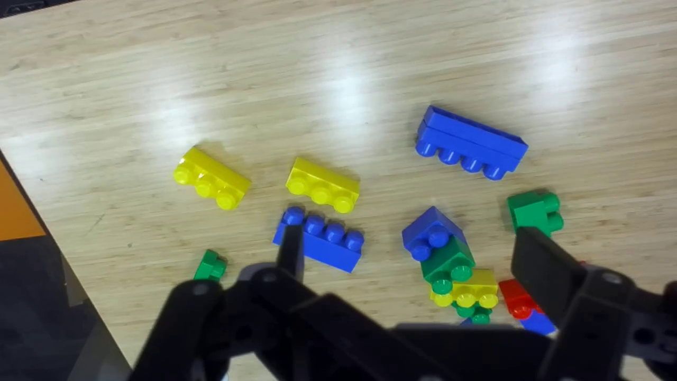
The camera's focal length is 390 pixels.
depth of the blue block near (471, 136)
48.0 centimetres
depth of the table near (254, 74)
49.5 centimetres
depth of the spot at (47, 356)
241.0 centimetres
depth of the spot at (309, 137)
52.4 centimetres
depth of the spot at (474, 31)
45.1 centimetres
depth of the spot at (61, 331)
229.8 centimetres
